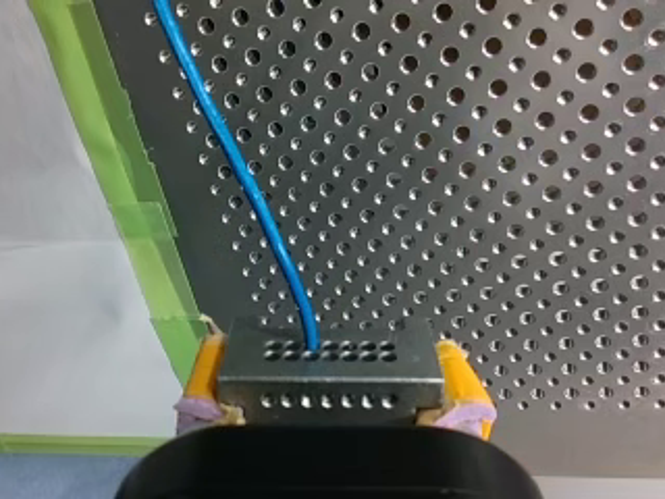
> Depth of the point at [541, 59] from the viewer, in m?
around 0.299 meters
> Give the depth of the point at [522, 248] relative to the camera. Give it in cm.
around 35.2 centimeters
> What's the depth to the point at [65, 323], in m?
around 0.488 meters
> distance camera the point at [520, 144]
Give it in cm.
around 32.5 centimeters
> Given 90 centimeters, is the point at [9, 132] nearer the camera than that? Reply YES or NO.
YES
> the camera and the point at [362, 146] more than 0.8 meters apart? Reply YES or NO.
NO
